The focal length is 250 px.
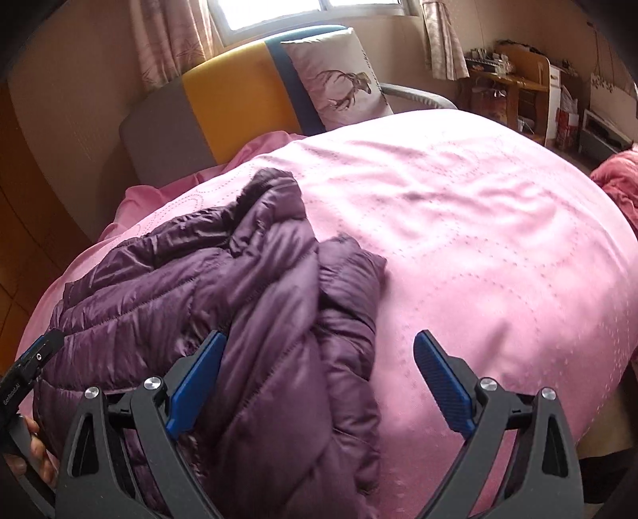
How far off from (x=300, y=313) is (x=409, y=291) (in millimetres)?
96

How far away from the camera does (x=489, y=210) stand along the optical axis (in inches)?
8.08

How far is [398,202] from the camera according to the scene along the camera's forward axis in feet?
0.823

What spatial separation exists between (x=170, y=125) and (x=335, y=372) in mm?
1098

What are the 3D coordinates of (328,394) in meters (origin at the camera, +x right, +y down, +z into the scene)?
(0.004, 0.056, 0.099)

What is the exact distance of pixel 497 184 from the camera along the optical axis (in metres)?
0.226

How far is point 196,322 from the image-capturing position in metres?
0.127

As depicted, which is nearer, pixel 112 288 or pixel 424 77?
pixel 112 288

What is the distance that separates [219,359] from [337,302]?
0.224ft

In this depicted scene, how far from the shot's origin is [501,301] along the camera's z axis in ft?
0.466

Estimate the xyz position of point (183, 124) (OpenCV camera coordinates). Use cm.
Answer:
(-55.3, -58.4, 76.5)

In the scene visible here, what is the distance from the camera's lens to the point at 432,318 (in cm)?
15.4

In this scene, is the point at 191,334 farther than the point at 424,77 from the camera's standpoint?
No

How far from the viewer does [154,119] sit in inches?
28.32

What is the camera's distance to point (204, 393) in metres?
0.080

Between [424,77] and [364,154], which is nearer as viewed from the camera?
[364,154]

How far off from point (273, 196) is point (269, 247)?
4.9 centimetres
